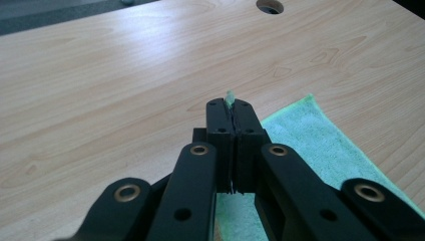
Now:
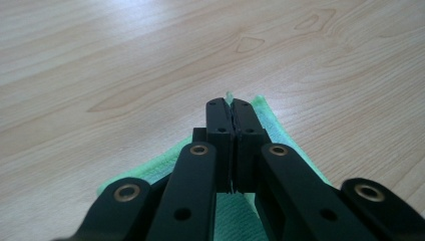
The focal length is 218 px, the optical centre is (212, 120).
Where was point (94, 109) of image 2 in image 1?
[190, 110]
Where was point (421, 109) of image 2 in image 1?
[401, 115]
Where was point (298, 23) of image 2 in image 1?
[313, 58]
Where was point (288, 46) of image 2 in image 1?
[307, 73]
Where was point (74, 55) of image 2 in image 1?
[173, 77]
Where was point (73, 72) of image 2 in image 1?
[174, 88]
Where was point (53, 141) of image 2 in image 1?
[170, 127]
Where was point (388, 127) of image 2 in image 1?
[378, 125]
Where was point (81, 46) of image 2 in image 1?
[176, 72]
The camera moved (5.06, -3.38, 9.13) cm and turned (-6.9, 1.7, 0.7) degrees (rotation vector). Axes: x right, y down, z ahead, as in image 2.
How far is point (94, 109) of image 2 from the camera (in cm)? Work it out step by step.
Same point in image 1: (190, 110)
Lens distortion: small
Corrected for the turn = (190, 110) rotated by (6.9, -1.7, -0.7) degrees = (183, 84)
Disparity in x = 183 - 94 = 89 px
Pixels from centre = 183 - 212 = -29 px
Depth = (focal length * move right - pixels from centre * move ahead) / disparity = (218 * 5.06 - (-29) * 9.13) / 89 = (1103.08 - (-264.77)) / 89 = 1367.85 / 89 = 15.4 cm
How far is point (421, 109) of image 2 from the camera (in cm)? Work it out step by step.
Same point in image 1: (401, 115)
Lens distortion: small
Corrected for the turn = (401, 115) rotated by (6.9, -1.7, -0.7) degrees = (392, 87)
Disparity in x = 392 - 421 = -29 px
Pixels from centre = 392 - 212 = 180 px
Depth = (focal length * move right - pixels from centre * move ahead) / disparity = (218 * 5.06 - 180 * 9.13) / (-29) = (1103.08 - 1643.4) / (-29) = -540.32 / (-29) = 18.6 cm
